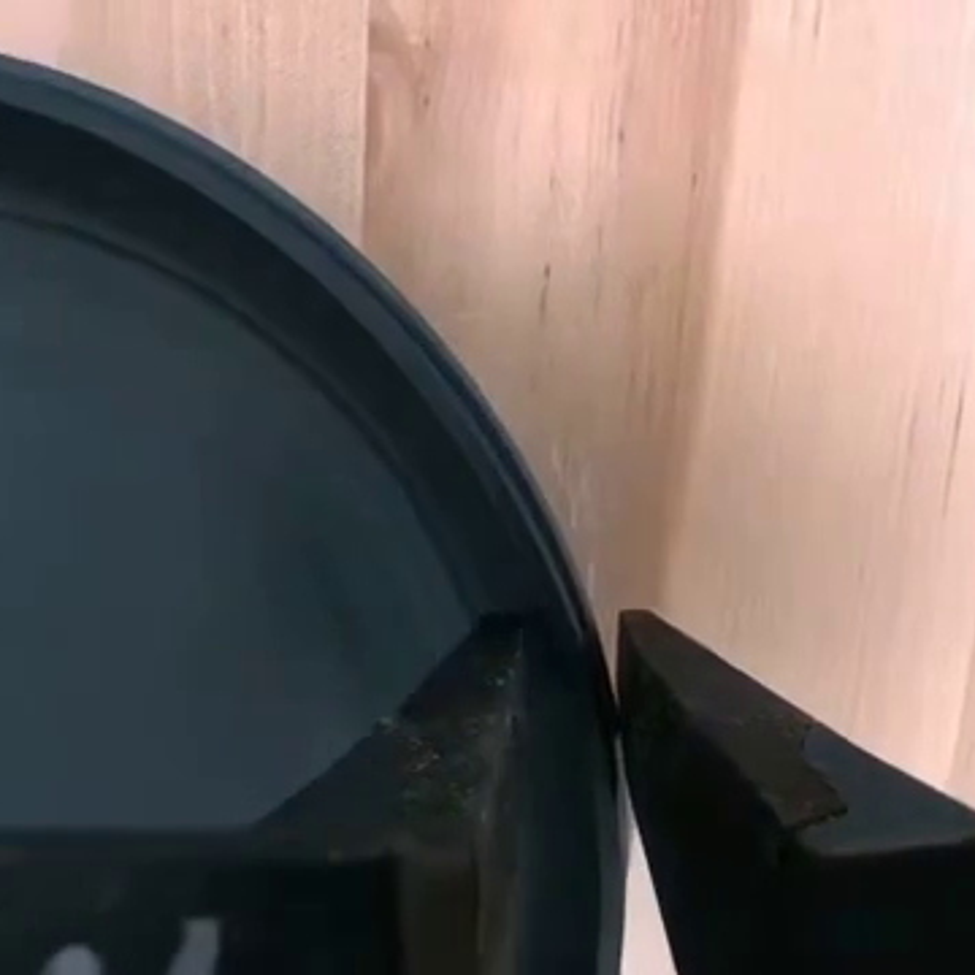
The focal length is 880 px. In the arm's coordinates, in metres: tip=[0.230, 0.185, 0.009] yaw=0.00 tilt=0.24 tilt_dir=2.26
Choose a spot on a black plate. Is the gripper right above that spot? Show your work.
Black plate: at (88, 510)
Going straight down, the gripper lands at: (578, 643)
Gap right in the image ~ -0.072 m
Gap up in the image ~ 0.013 m
Image right, in the arm's axes = (cos(yaw), sin(yaw)) = (cos(0.00), sin(0.00)) = (1.000, 0.000)
Image up, in the arm's axes = (-sin(yaw), cos(yaw)) = (0.000, 1.000)
Move = gap right * image right + gap up * image up = -0.072 * (1.000, 0.000) + 0.013 * (0.000, 1.000) = (-0.072, 0.013) m
Target = tip + move = (0.230, 0.185) + (-0.072, 0.013) = (0.158, 0.198) m
Distance to move = sqrt((-0.072)**2 + 0.013**2) = 0.073 m
Lined up (within 0.02 m)? 0.073 >= 0.02, so no
